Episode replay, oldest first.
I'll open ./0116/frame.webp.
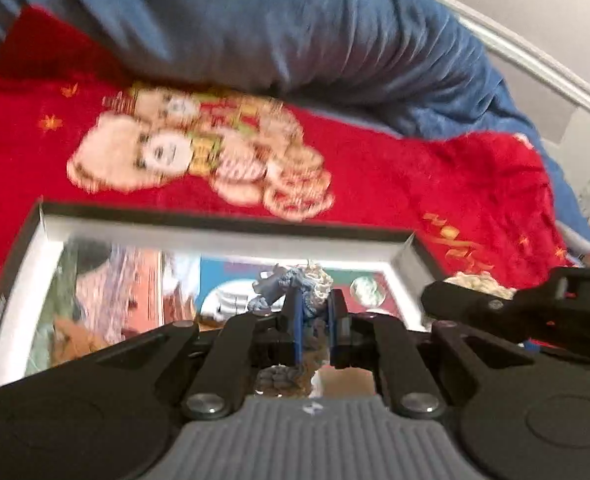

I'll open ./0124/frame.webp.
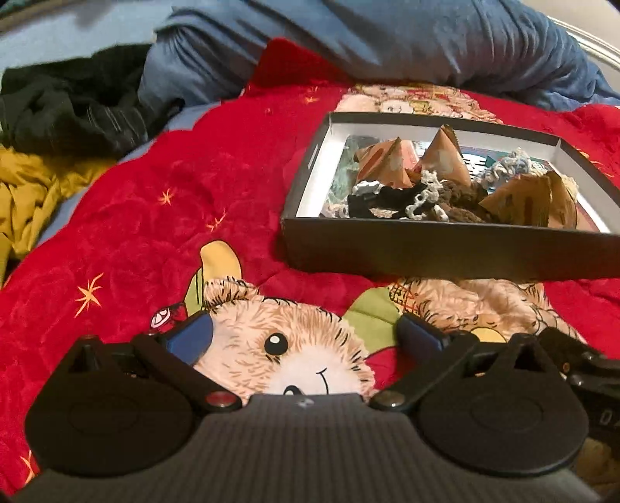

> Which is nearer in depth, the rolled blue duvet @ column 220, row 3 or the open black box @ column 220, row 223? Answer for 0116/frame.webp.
Going with the open black box.
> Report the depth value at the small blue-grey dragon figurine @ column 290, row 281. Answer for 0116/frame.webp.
It's about 15.1 centimetres away.
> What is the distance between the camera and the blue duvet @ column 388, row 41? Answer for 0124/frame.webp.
Maybe 46.5 centimetres.
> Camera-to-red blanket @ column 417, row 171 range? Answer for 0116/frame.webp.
54.1 centimetres or so.
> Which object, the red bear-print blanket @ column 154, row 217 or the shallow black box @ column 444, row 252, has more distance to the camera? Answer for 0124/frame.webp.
The red bear-print blanket sits farther back.
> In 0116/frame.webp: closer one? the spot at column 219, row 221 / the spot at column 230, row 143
I'd say the spot at column 219, row 221.
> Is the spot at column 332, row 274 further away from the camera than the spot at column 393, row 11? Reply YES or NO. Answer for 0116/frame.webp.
NO
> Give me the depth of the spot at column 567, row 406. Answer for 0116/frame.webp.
4.9 centimetres from the camera.
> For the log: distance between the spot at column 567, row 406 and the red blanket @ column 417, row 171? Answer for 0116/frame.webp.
Roughly 53.0 centimetres in a straight line.
